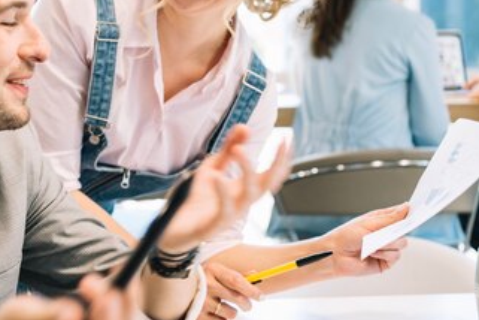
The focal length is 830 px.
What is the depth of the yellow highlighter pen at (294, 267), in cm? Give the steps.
Edge pixels: (247, 281), (332, 252)
True span across the view ~ 14.2 cm
Apparent span = sqrt((332 - 247)**2 + (281 - 252)**2) = 90 px
Distance = focal length * true span / apparent span = 830 * 14.2 / 90 = 131.0 cm
